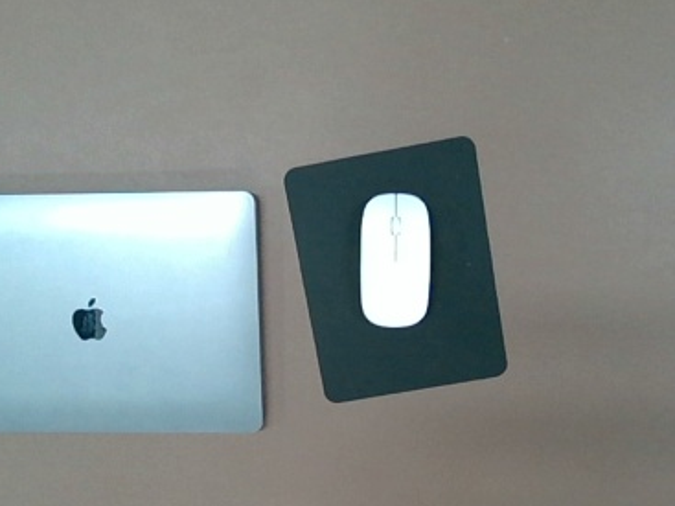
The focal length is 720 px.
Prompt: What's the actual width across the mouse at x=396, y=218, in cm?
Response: 5.6 centimeters

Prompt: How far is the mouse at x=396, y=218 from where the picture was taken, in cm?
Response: 58.2 centimeters

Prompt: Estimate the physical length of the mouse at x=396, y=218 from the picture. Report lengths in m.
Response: 0.111 meters

